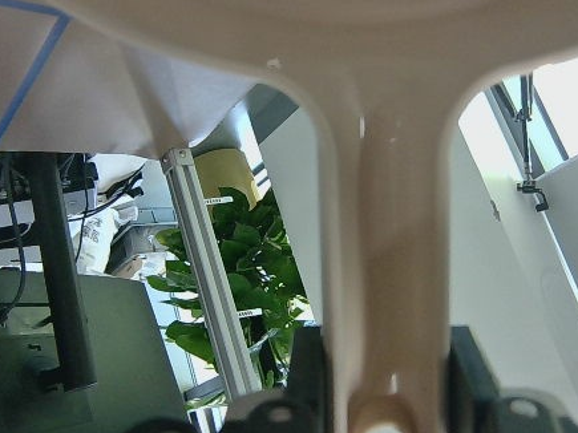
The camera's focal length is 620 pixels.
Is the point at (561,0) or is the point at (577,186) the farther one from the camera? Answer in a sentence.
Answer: Looking at the point at (561,0) and the point at (577,186), the one further back is the point at (577,186).
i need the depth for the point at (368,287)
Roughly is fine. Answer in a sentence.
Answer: Along the camera's viewing axis, the point at (368,287) is 14 cm out.
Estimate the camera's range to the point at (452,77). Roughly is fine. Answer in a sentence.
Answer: The estimated depth of the point at (452,77) from the camera is 14 cm.
